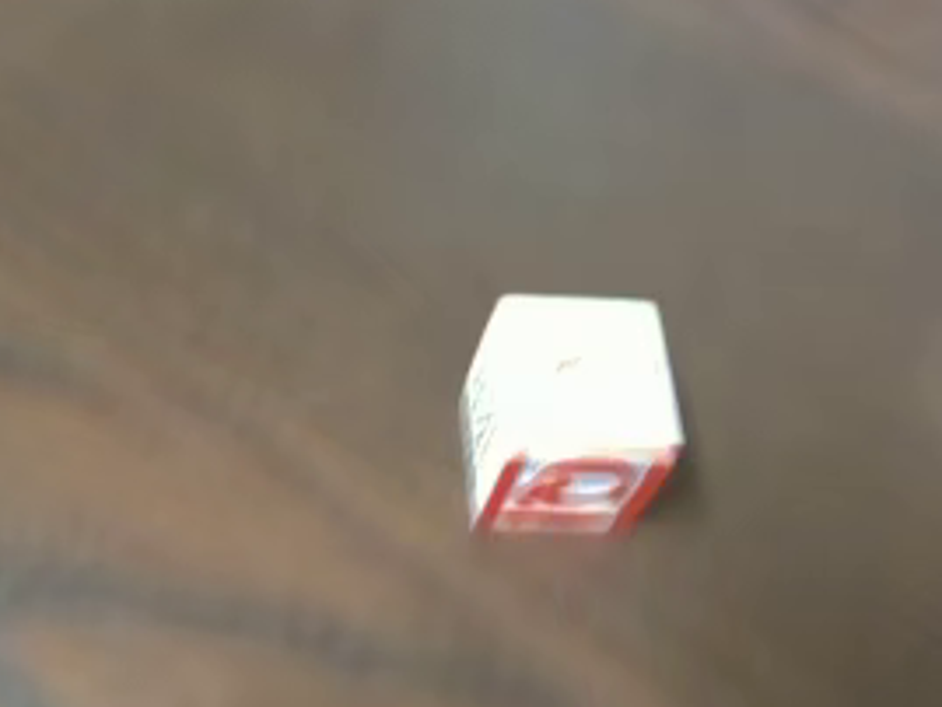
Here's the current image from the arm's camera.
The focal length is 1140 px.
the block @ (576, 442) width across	4 cm
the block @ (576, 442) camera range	19 cm
